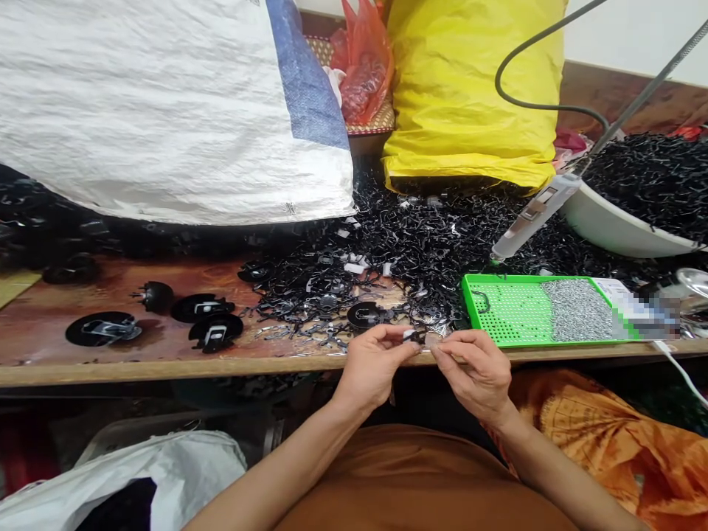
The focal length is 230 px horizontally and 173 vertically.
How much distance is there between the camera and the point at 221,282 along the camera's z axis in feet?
1.36

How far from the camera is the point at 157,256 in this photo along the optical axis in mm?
453

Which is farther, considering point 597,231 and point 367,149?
point 367,149

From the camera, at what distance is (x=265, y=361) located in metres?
0.32

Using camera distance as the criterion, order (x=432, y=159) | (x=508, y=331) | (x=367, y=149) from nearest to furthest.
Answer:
1. (x=508, y=331)
2. (x=432, y=159)
3. (x=367, y=149)

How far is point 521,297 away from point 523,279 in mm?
43

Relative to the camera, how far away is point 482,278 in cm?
34.4

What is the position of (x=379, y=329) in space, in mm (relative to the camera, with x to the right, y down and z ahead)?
(32, 97, 269)

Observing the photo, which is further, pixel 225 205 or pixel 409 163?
pixel 409 163

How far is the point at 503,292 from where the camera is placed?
1.148ft

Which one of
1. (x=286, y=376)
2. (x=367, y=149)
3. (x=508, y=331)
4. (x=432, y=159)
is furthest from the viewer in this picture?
(x=286, y=376)

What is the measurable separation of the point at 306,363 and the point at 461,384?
0.19 metres

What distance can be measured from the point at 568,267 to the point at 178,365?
630mm

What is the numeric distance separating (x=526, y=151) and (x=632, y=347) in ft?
1.60

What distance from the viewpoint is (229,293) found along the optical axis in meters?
0.40

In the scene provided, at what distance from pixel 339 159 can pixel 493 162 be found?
0.27 m

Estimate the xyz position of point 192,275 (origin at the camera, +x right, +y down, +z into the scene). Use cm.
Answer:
(-23.2, 1.8, 42.4)

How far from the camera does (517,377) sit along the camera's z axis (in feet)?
2.20

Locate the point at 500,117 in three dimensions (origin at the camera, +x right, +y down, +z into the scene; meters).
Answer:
(0.264, -0.355, 0.367)

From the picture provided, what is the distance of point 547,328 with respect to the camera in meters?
0.30

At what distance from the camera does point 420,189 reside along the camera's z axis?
1.481 feet

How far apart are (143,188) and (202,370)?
27.7 cm
